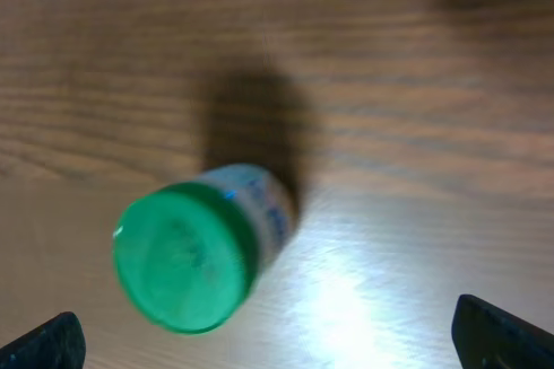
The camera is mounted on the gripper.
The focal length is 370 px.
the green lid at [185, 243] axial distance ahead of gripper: 0.062 meters
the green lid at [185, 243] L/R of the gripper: left
